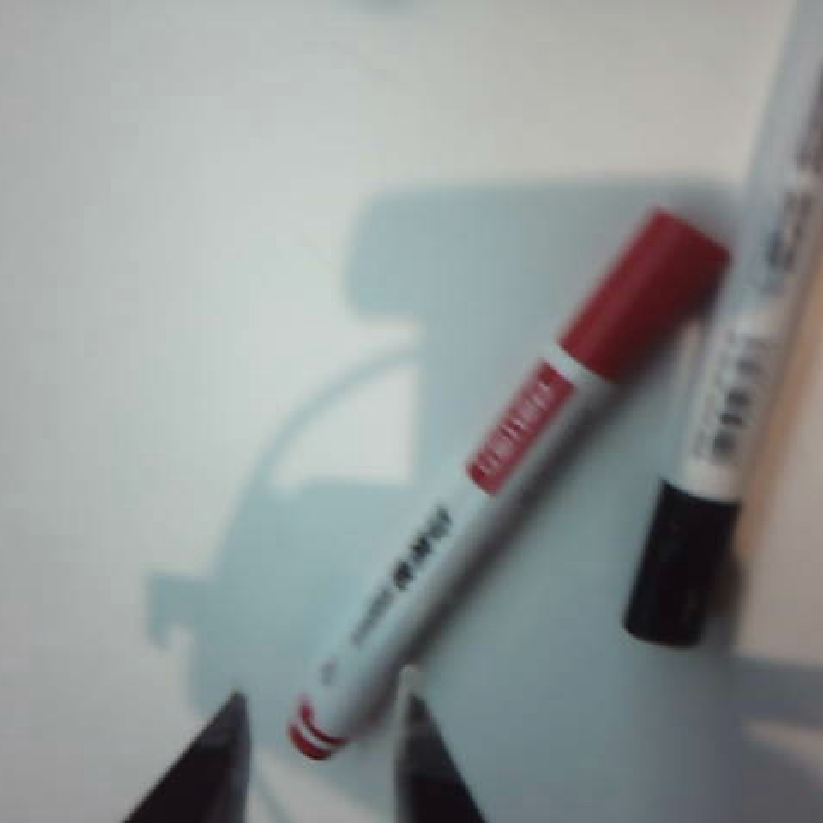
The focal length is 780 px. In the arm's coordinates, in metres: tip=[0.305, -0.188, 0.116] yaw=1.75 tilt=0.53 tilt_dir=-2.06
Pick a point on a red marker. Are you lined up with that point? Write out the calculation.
Red marker: at (515, 472)
Going straight down, the gripper lands at: (507, 537)
Offset right in the image ≈ 0.002 m
Offset up in the image ≈ 0.016 m
Image right, in the arm's axes = (cos(yaw), sin(yaw)) = (cos(1.75), sin(1.75)) = (-0.178, 0.984)
Image up, in the arm's axes = (-sin(yaw), cos(yaw)) = (-0.984, -0.178)
Move = offset right * image right + offset up * image up = 0.002 * (-0.178, 0.984) + 0.016 * (-0.984, -0.178) = (-0.016, -0.001) m
Target = tip + move = (0.305, -0.188) + (-0.016, -0.001) = (0.289, -0.189) m
Distance to move = sqrt((-0.016)^2 + (-0.001)^2) = 0.016 m
Lined up (within 0.02 m)? 0.016 < 0.02, so yes
